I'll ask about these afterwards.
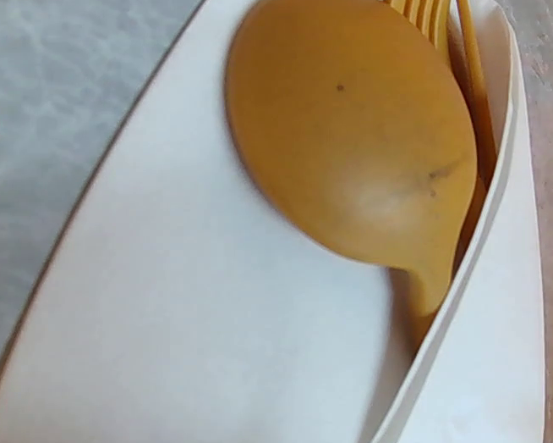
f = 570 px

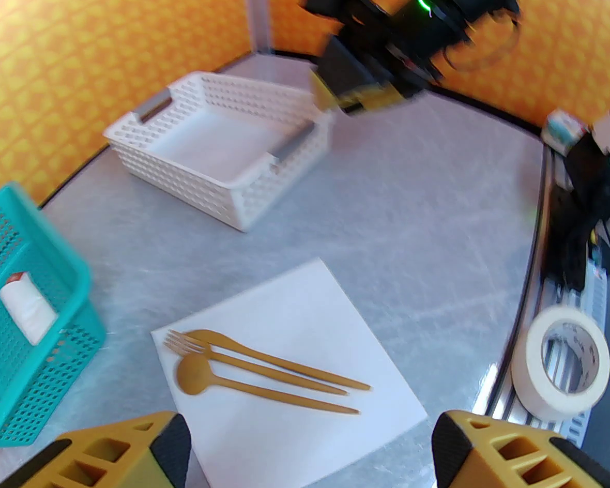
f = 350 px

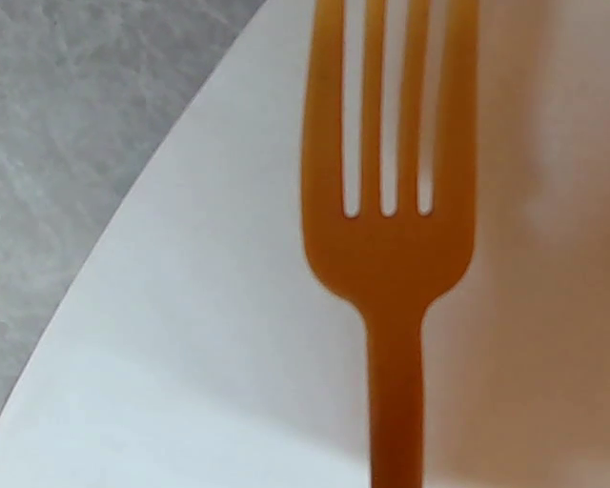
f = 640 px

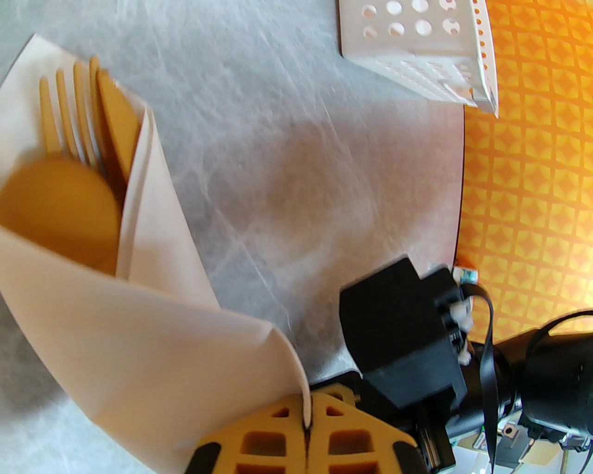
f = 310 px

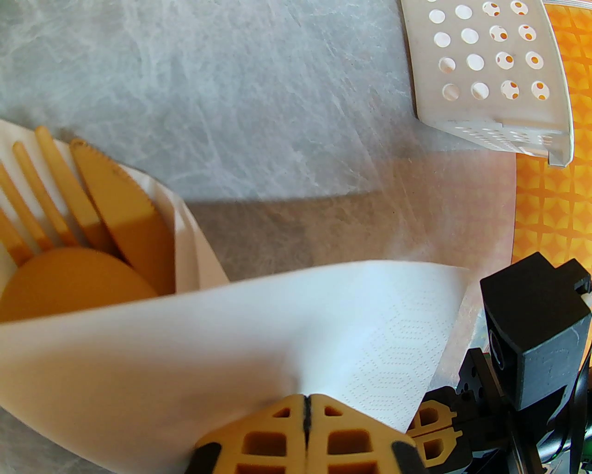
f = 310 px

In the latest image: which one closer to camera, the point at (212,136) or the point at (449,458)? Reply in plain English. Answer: The point at (212,136).
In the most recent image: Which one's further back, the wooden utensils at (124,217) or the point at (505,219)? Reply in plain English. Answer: The more distant is the point at (505,219).
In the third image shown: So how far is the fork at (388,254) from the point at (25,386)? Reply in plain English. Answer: Around 11.1 centimeters, point to point.
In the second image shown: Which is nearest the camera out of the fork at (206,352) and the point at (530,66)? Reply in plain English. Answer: The fork at (206,352), it seems.
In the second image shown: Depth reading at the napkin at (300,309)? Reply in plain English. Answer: It's about 34.0 centimeters away.
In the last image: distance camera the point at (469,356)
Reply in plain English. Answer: It's 15.2 centimeters away.
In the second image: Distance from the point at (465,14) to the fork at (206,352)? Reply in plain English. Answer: I'd say 37.1 centimeters.
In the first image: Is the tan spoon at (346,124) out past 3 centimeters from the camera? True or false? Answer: True
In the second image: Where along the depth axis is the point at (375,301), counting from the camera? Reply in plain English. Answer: Maybe 34.1 centimeters.
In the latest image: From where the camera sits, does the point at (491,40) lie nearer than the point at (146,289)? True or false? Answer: False
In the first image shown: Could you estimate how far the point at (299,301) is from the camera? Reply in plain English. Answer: The camera is 8.4 centimeters from the point at (299,301).
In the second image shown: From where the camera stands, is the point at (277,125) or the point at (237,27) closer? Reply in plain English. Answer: The point at (277,125), by the look of it.
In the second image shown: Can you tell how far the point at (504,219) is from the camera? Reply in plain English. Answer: About 39.4 centimeters.
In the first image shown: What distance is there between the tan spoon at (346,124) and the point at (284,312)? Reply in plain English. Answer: It comes to 2.8 centimeters.
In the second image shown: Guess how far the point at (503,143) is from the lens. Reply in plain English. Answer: It's about 49.3 centimeters away.
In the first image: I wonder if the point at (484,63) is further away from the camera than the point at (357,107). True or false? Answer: True
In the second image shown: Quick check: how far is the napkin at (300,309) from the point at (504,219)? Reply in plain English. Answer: Best guess: 28.4 centimeters.
